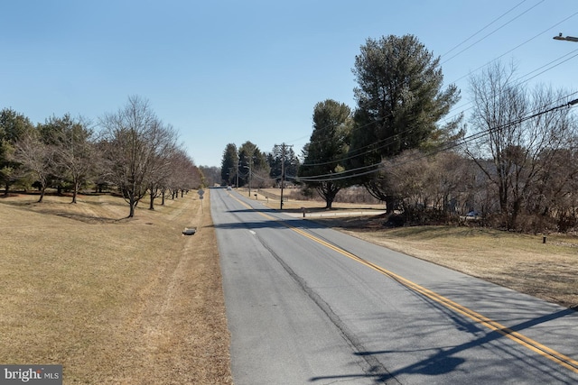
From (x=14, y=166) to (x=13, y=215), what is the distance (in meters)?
19.0

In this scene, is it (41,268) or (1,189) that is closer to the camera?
(41,268)

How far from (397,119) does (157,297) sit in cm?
2905

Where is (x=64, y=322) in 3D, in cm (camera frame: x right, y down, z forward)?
(-437, 253, 743)

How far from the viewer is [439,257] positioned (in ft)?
52.5

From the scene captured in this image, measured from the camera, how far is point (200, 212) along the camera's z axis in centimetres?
5097

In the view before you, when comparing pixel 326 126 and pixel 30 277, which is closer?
pixel 30 277

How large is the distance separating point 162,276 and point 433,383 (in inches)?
411

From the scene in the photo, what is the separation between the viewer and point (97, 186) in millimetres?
54844

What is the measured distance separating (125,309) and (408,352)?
6.40 meters

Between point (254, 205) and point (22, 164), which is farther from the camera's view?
point (254, 205)

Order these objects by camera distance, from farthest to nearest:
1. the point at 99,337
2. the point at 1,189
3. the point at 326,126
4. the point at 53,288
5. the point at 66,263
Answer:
1. the point at 326,126
2. the point at 1,189
3. the point at 66,263
4. the point at 53,288
5. the point at 99,337

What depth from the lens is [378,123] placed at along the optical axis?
3688 cm

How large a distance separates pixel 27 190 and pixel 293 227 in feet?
114

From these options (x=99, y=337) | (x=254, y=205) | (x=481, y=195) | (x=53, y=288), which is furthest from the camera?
(x=254, y=205)

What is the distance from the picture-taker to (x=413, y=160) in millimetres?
28484

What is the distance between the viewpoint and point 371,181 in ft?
124

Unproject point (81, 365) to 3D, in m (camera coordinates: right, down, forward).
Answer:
(-3.05, 2.56, 5.62)

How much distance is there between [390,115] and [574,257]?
73.3 feet

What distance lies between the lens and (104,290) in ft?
33.2

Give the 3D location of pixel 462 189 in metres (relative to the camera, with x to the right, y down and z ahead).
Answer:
(12.79, -0.20, 28.08)

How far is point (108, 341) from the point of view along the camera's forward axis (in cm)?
677

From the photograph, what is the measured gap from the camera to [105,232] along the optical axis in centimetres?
1931
